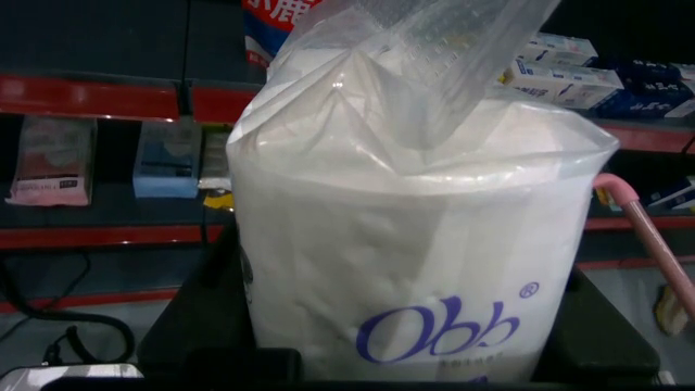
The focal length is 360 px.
The estimated depth of the surface at [32, 171] from the camera is 67.6 cm.
The depth of the surface at [667, 337] is 159.1 cm.
The estimated depth of the surface at [117, 278] from the camera is 100.3 cm.
The distance of the surface at [127, 48] from the surface at [162, 189] is about 39.7 cm.
The surface at [161, 55] sits 39.9 cm from the camera.
